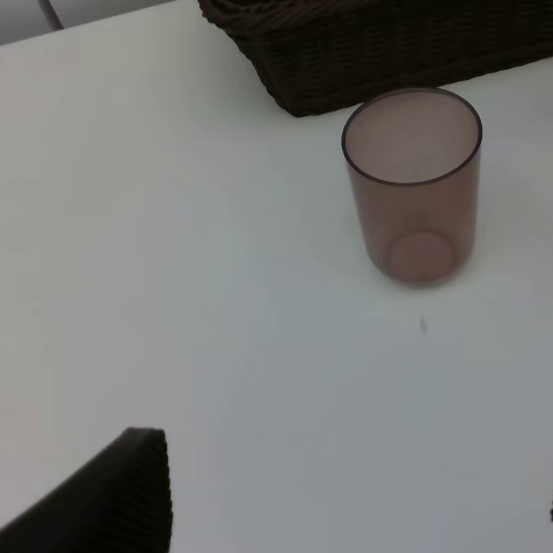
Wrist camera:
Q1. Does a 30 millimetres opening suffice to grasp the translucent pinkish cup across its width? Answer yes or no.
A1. No

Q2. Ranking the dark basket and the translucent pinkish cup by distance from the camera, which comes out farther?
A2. The dark basket

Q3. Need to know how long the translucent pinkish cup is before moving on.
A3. 103 millimetres

